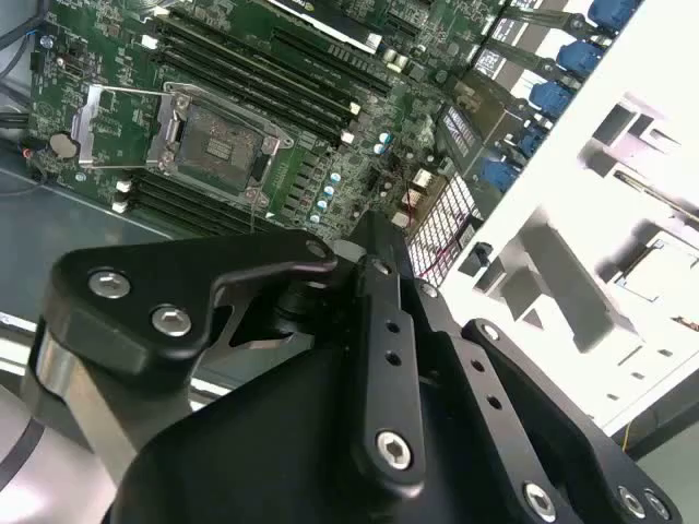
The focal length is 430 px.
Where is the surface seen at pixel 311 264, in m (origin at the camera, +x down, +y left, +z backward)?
(0.001, 0.009, -0.109)

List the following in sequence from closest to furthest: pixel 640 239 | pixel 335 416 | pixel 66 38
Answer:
pixel 335 416, pixel 66 38, pixel 640 239

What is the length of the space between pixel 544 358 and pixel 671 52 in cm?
30.7

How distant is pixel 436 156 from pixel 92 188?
0.945 ft

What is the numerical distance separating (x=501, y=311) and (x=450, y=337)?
0.37 metres

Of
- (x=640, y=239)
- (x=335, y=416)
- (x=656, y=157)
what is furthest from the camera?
(x=640, y=239)

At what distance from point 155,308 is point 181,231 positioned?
1.087 feet

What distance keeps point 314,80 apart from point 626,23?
0.20m

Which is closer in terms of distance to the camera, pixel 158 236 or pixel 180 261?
pixel 180 261

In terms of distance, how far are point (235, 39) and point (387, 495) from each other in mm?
314

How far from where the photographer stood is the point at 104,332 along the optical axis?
67 millimetres

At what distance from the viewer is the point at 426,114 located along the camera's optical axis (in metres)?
0.32

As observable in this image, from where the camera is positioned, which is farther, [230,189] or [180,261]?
[230,189]

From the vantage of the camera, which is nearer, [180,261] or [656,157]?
[180,261]

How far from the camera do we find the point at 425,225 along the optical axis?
0.32m

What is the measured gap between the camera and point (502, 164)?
216 millimetres

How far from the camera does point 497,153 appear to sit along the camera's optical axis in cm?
22.4

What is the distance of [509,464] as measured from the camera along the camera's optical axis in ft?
0.23

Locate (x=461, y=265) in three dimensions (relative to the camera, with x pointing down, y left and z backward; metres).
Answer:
(0.003, -0.057, -0.216)

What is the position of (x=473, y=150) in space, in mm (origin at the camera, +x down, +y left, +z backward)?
(-59, -68, -235)

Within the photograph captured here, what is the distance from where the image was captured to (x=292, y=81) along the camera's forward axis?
1.028 feet

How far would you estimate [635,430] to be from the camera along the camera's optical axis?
1.76 metres

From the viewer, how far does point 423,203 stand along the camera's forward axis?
1.111 ft
